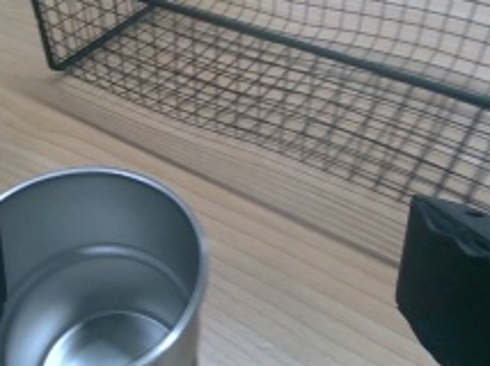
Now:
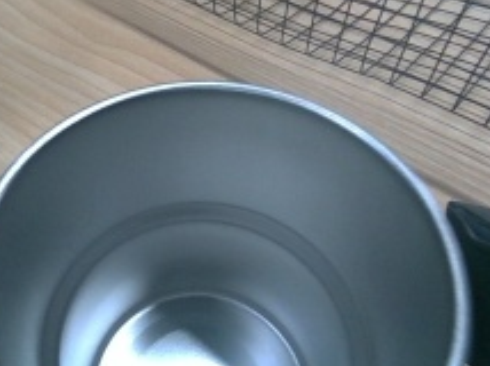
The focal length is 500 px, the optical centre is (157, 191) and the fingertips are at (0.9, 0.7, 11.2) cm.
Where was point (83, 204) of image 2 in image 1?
[15, 253]
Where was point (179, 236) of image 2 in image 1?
[91, 270]
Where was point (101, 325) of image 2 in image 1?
[37, 337]
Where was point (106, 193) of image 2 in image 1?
[30, 244]
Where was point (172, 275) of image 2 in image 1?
[90, 301]
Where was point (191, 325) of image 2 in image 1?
[108, 336]
